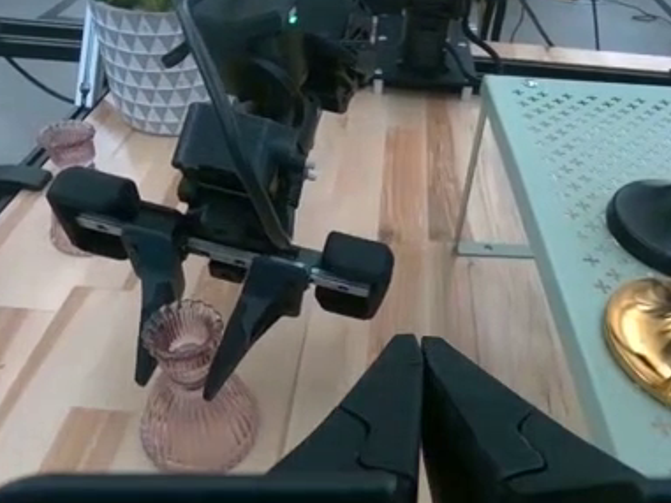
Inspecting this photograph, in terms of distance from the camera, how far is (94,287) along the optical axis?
429 millimetres

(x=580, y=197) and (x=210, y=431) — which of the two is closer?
(x=580, y=197)

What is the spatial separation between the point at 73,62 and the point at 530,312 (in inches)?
24.88

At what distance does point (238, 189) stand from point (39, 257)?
0.24 metres

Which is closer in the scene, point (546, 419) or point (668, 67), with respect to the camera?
point (546, 419)

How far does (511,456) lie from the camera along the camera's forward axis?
60mm

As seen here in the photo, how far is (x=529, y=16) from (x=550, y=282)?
11.188 ft

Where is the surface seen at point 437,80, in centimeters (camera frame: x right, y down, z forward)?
(12.2, -20.3, 67.6)

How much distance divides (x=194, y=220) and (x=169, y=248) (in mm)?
20

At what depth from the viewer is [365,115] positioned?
64.6cm

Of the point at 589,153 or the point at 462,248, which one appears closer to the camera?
the point at 589,153

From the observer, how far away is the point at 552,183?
11.09 inches

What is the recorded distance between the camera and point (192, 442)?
1.058 ft

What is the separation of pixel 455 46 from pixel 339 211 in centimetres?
33.5

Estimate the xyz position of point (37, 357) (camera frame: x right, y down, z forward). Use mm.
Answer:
(-193, 69, 379)

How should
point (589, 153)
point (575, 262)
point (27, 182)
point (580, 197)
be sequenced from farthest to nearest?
point (27, 182) → point (589, 153) → point (580, 197) → point (575, 262)

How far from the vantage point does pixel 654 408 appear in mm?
182

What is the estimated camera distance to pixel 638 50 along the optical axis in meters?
2.97

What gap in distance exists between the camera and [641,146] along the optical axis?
0.31 meters

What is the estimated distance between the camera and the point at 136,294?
16.74 inches

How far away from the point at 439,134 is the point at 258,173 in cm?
39.1

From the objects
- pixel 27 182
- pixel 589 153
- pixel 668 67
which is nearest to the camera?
pixel 589 153

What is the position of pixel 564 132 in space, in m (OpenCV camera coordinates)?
(0.131, -0.068, 0.322)
